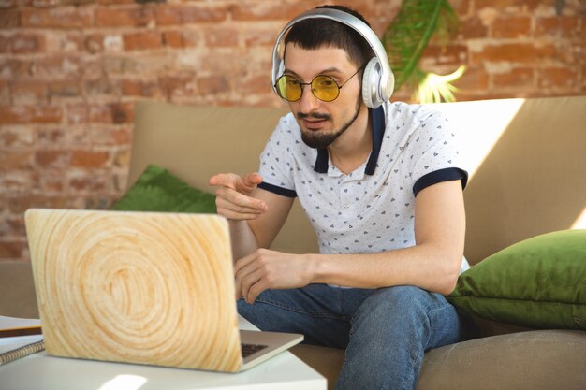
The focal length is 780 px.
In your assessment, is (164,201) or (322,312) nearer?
(322,312)

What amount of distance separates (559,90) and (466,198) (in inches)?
43.8

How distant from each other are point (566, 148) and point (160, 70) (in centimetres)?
176

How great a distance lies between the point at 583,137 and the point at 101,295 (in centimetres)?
150

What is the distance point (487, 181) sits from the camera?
2.18 meters

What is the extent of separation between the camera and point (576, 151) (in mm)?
2115

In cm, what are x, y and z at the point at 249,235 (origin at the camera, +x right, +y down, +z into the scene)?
(-11, 10, 191)

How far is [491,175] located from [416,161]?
50 cm

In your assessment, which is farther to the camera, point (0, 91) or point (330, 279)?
point (0, 91)

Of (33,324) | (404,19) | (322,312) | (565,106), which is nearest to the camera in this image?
(33,324)

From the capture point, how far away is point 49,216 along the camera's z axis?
1080mm

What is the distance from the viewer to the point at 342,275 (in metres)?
1.54

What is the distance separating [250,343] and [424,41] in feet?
6.73

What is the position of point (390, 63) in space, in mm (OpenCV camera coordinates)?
(383, -517, 3062)

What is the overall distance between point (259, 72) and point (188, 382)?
2.29 meters

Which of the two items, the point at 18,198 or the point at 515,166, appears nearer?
the point at 515,166

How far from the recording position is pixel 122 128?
10.8 feet

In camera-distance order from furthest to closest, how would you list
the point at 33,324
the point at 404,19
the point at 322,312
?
the point at 404,19, the point at 322,312, the point at 33,324

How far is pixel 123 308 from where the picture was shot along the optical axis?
1.08 meters

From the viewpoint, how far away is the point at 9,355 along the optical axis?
1.20 meters

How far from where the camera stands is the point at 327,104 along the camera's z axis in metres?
1.81

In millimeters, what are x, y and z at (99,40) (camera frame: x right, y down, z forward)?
(-808, -646, 3271)

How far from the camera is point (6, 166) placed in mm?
3326
